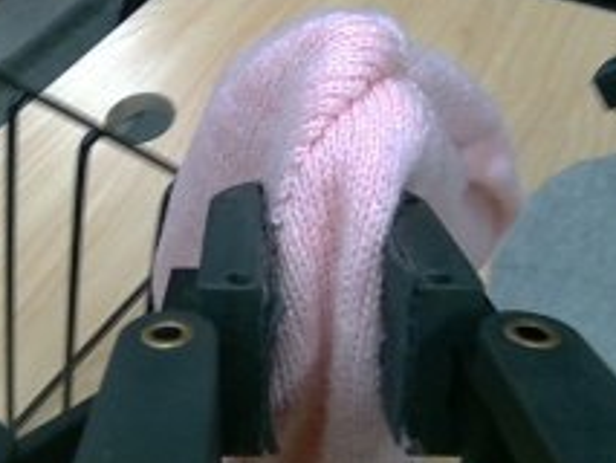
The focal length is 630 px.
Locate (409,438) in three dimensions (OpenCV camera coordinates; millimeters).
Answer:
(13, 27, 86)

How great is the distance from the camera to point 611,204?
1.171 feet

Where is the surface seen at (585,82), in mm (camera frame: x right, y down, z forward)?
(180, -98, 423)

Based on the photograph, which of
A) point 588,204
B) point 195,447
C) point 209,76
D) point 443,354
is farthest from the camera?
point 209,76

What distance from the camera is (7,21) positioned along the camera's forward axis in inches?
57.30

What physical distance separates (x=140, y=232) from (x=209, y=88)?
126mm

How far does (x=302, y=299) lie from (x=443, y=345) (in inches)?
0.84

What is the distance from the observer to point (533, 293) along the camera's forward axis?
330mm

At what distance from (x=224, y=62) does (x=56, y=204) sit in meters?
0.159

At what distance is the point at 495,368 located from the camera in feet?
0.227

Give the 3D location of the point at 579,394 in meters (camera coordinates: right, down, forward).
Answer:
(0.026, 0.016, 0.064)

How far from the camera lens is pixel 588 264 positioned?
1.112ft

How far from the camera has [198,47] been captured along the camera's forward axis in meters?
0.461

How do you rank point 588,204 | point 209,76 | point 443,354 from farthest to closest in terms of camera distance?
1. point 209,76
2. point 588,204
3. point 443,354

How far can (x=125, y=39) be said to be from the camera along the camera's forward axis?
1.546 feet

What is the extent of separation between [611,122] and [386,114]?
0.350 m

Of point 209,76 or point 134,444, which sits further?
point 209,76

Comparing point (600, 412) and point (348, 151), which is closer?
point (600, 412)

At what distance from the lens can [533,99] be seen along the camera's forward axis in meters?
0.416

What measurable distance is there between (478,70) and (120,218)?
0.846 ft

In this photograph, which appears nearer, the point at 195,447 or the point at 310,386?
the point at 195,447

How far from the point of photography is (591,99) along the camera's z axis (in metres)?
0.414

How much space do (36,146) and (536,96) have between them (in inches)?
13.12
